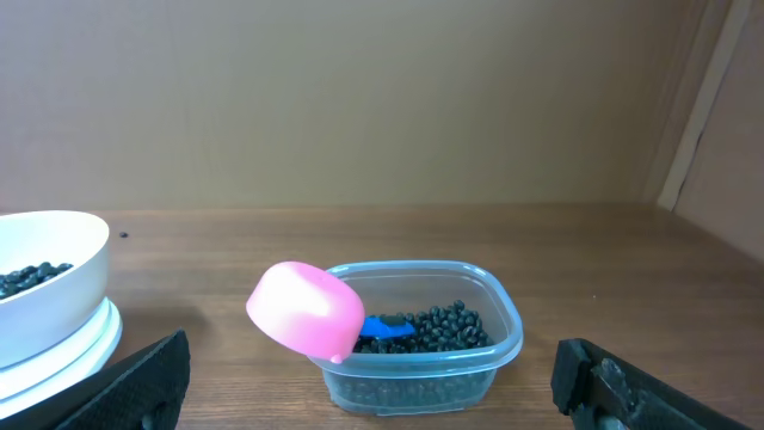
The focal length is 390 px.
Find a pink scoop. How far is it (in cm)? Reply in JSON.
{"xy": [303, 305], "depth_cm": 21.8}
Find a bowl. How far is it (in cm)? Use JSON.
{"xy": [56, 237], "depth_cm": 36.8}
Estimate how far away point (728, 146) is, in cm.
55.6
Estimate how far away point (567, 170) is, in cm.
63.8
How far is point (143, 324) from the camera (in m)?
0.377
